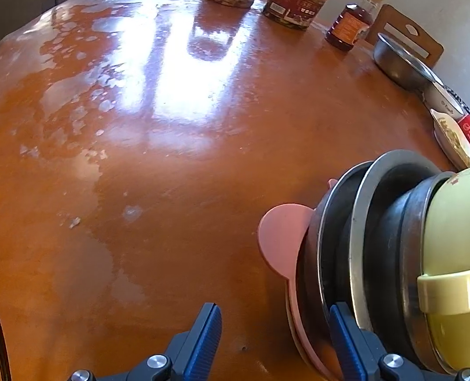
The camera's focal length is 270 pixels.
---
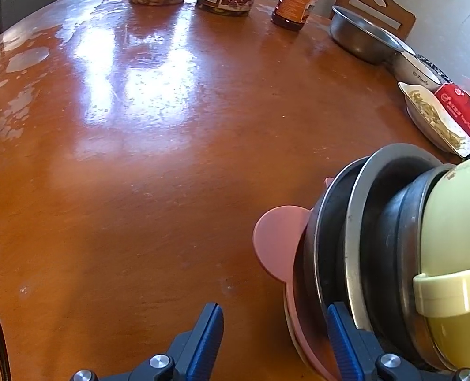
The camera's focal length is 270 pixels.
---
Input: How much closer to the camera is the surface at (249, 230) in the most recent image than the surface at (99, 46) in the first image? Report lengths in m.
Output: 0.070 meters
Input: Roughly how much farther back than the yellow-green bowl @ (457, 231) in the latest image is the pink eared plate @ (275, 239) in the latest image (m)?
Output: approximately 0.061 meters
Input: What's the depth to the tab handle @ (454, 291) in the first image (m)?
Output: approximately 0.065 meters
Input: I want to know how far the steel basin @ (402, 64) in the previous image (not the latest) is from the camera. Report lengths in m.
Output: approximately 0.439 meters
